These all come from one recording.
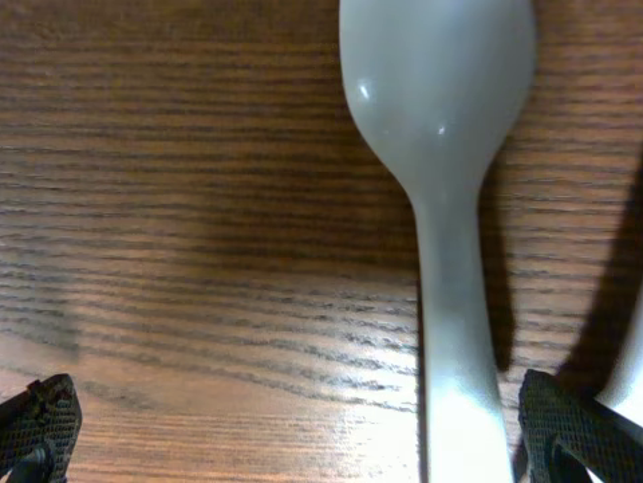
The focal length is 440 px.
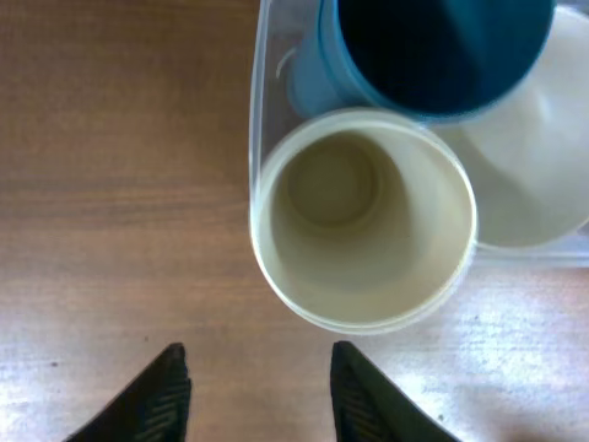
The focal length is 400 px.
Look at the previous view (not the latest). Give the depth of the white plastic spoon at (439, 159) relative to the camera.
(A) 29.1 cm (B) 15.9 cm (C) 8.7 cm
C
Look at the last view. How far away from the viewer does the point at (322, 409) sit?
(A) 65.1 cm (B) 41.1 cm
B
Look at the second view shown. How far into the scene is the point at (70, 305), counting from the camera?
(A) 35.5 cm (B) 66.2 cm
A
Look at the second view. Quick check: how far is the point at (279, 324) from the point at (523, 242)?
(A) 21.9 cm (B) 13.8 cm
A
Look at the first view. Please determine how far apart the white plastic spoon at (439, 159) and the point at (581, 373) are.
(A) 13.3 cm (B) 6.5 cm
B
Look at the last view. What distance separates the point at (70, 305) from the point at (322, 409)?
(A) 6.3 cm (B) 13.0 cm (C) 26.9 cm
C
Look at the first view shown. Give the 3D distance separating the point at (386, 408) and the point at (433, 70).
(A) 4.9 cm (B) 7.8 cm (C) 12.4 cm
B
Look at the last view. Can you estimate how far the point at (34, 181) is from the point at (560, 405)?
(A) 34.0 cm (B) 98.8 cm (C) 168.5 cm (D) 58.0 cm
D
